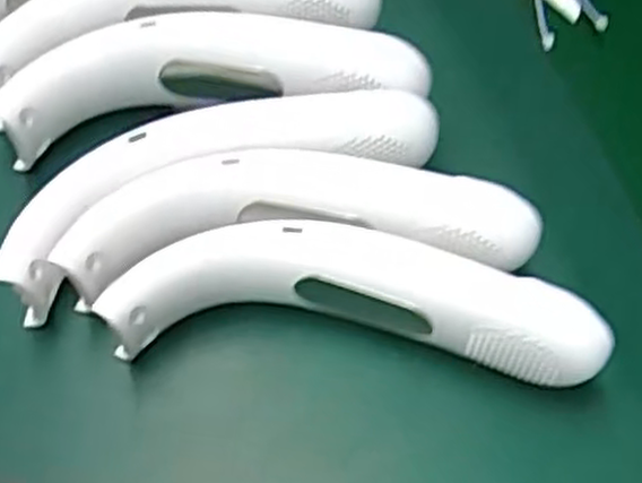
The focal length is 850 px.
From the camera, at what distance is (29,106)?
40.4cm

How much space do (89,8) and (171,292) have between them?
0.165 metres

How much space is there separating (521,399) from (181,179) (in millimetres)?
171

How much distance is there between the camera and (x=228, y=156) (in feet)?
1.198

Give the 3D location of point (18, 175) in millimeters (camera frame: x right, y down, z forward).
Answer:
(-148, -31, 427)

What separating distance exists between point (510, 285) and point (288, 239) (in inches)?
3.54

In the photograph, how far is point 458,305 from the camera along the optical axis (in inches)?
12.99

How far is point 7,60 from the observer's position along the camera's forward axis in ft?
1.377

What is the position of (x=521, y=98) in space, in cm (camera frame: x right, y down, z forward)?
(10.7, -7.5, 45.6)

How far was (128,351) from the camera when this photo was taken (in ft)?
1.187

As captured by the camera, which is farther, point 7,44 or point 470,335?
point 7,44

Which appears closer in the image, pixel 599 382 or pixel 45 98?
pixel 599 382

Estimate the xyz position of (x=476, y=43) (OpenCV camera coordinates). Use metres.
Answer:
(0.087, -0.109, 0.481)

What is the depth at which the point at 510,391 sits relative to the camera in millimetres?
354

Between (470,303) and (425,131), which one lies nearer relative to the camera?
(470,303)

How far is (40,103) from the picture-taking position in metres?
0.406

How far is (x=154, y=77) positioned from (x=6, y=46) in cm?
7.0

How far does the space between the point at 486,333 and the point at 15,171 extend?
0.803 ft

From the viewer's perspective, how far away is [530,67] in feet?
1.523

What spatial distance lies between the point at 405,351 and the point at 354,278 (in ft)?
0.147

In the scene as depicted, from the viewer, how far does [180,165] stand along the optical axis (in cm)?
36.5
